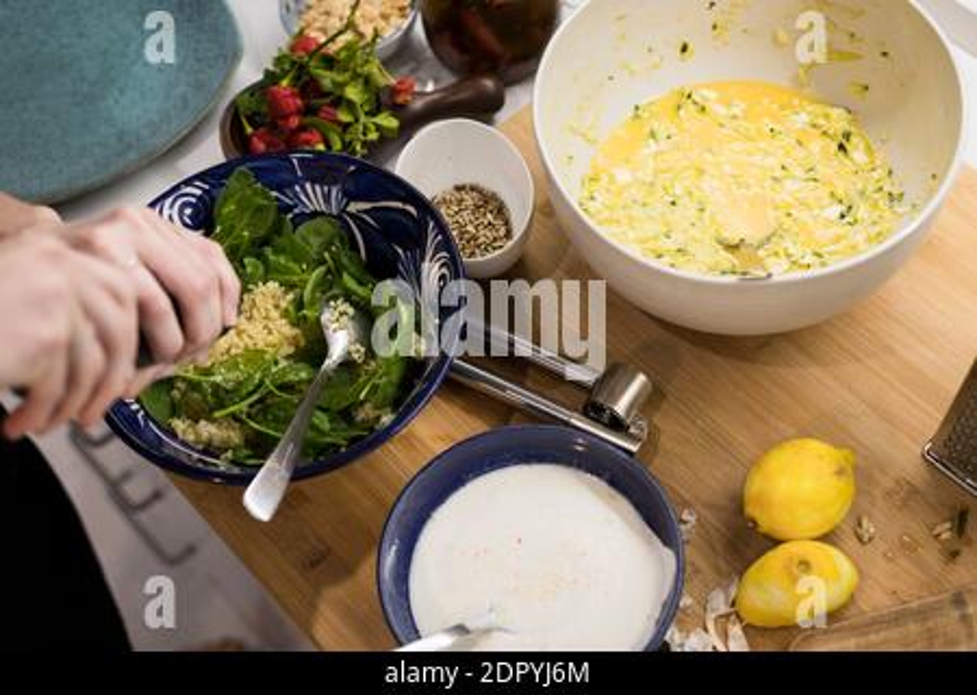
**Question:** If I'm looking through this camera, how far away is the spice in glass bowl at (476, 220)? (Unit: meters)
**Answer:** 1.152

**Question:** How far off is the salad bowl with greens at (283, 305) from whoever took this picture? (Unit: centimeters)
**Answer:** 105.9

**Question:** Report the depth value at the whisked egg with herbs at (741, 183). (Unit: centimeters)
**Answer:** 109.4

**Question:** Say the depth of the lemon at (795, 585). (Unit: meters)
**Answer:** 0.957

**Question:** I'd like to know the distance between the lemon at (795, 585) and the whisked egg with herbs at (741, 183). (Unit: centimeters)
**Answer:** 28.6

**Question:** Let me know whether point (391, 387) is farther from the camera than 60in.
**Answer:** No

